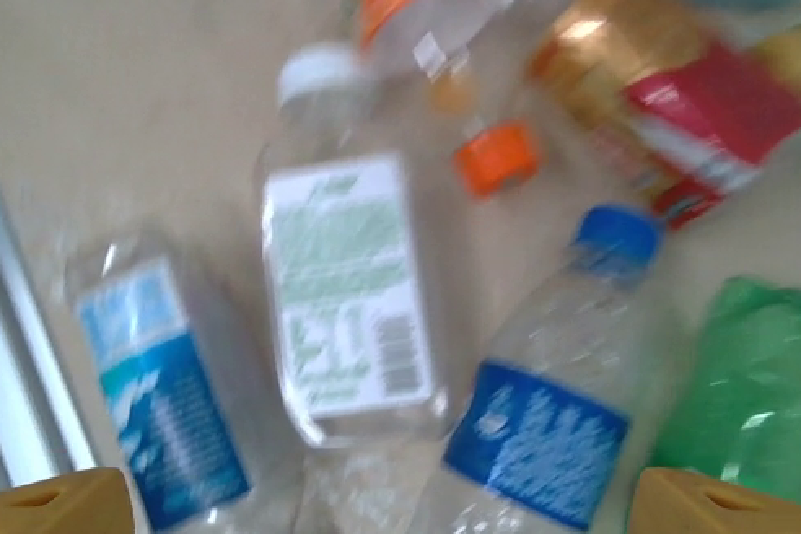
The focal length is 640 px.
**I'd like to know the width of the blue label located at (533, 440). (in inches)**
2in

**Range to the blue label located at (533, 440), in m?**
0.21m

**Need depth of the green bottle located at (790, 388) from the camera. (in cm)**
20cm

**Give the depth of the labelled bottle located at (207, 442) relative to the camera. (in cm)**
22cm

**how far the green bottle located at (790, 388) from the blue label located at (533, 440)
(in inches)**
3in

